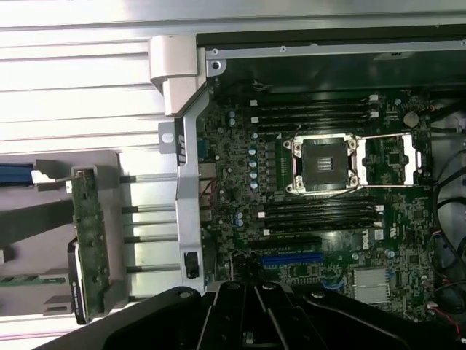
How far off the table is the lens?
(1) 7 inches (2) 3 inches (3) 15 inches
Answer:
3
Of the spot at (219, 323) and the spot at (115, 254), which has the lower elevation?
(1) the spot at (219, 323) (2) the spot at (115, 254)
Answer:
2
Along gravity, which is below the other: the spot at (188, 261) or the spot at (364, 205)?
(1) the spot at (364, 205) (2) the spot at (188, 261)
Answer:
1
